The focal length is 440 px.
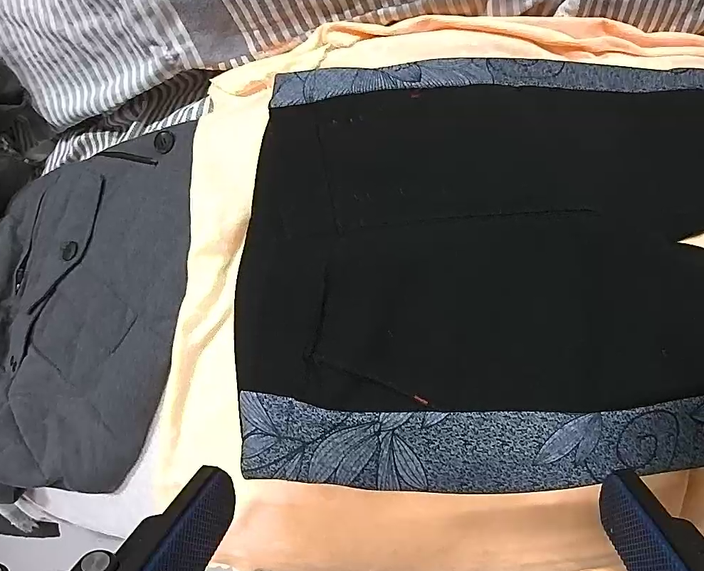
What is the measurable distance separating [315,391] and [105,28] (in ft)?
1.493

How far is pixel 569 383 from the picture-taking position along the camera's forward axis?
0.262 meters

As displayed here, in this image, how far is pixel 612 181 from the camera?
30.5 centimetres

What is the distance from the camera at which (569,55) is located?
374mm

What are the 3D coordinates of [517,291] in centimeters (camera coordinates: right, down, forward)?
(11.4, 0.2, 29.0)

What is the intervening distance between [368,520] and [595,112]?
40.0 cm

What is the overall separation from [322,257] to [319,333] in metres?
0.059

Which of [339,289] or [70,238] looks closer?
[339,289]

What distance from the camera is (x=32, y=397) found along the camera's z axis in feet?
1.256

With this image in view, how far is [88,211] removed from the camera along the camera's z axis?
1.453 feet

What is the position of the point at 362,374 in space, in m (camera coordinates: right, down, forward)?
(0.007, 0.061, 0.298)

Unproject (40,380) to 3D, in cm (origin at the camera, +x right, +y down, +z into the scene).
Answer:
(-35.2, 9.0, 38.9)

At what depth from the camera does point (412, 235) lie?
322mm

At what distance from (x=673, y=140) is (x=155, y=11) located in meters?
0.529

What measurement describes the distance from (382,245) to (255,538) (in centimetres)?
26.5

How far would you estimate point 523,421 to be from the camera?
0.866 ft

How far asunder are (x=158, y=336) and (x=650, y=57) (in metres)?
0.569

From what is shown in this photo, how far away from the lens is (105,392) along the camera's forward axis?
1.186 feet

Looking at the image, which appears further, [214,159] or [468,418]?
[214,159]

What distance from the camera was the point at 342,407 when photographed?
0.975ft
